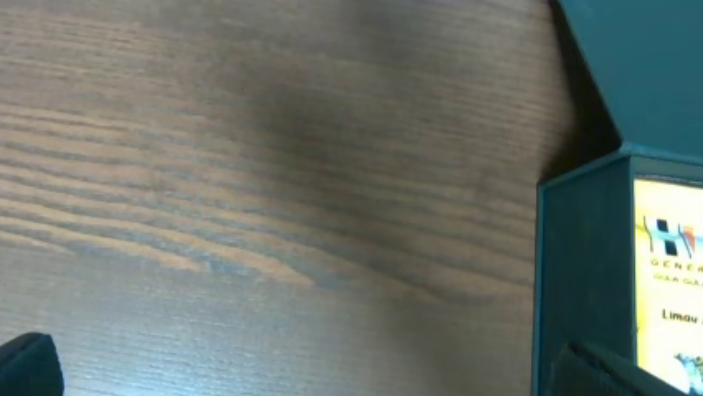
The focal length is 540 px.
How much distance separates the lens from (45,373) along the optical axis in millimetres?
89

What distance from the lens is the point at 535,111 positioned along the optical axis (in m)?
0.354

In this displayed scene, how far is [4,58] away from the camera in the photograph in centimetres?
29.9

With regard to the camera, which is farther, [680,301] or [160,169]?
[160,169]

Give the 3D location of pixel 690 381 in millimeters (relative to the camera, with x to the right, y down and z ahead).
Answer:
(150, 82, 256)

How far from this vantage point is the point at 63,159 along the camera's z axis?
0.295 meters

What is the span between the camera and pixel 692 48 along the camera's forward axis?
1.108 ft

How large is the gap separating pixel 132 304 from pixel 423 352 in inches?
6.45

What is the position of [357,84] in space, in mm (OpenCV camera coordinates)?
(3, -71, 336)

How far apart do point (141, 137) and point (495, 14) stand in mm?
244

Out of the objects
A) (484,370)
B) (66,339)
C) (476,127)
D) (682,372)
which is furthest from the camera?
(476,127)

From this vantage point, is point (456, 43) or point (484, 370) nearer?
point (484, 370)

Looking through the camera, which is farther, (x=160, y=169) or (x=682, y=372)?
(x=160, y=169)

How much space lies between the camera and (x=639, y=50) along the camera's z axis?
327 mm

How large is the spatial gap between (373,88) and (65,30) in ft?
0.638

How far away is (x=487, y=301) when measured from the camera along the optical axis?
0.323 meters

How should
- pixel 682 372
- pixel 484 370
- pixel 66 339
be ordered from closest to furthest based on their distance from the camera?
pixel 682 372 < pixel 66 339 < pixel 484 370

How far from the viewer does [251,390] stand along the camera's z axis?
29.0cm

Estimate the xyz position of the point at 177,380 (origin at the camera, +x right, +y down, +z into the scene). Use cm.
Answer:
(-9.4, 9.8, 28.4)

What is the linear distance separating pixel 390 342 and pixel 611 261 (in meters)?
0.121

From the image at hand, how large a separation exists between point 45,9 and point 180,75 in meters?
0.095

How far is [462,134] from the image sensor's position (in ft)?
1.120

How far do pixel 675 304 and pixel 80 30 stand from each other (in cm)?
35.3
